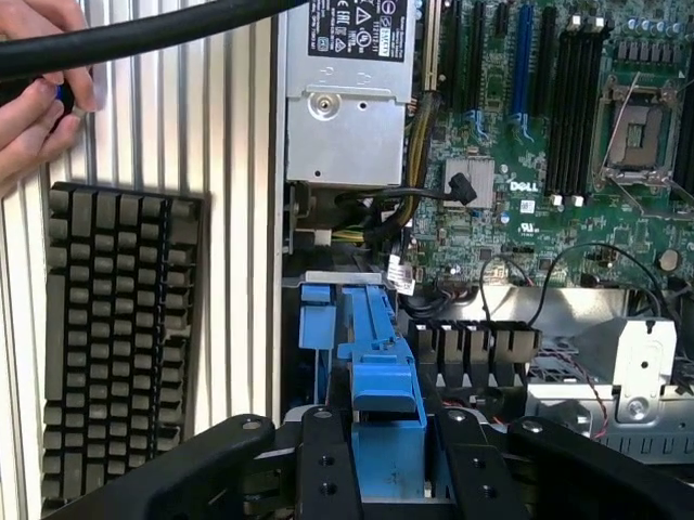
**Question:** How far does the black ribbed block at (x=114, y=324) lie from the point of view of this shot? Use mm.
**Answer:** 368 mm.

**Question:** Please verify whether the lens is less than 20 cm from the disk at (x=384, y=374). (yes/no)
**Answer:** Yes.

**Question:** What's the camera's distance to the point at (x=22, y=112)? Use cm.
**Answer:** 31.0 cm.

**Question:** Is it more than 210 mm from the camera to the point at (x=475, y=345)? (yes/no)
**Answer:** Yes.

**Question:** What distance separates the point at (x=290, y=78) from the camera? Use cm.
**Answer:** 22.0 cm.

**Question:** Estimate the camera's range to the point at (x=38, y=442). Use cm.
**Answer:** 41.3 cm.

